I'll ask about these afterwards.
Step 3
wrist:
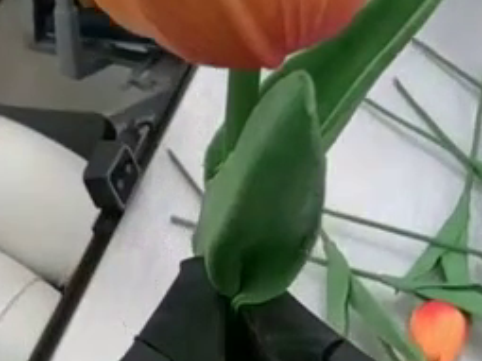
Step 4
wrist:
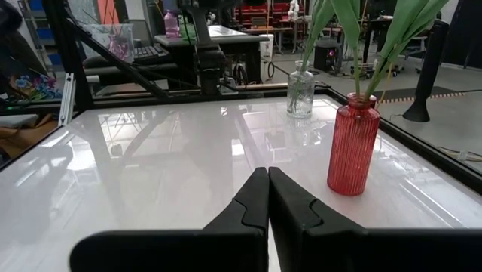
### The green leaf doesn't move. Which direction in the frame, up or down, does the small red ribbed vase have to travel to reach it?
up

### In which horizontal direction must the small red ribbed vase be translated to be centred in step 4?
left

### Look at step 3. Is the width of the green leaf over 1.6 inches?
No.

